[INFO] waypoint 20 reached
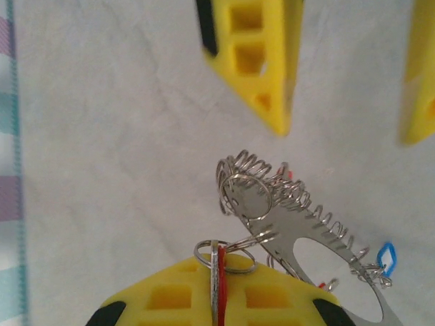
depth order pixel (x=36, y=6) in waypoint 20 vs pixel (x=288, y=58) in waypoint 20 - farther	pixel (x=36, y=6) in waypoint 20
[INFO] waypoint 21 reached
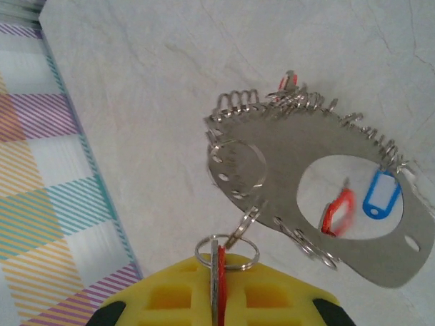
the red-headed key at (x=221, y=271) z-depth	74 mm
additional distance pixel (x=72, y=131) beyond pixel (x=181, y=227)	131 mm
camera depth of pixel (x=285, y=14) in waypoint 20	86 mm
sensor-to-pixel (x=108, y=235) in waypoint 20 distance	428 mm
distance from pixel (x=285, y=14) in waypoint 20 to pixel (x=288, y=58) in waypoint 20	14 mm
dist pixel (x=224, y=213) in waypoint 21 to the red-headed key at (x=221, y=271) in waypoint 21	275 mm
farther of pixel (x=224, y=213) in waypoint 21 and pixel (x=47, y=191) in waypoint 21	pixel (x=47, y=191) in waypoint 21
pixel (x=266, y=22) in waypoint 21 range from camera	274 mm
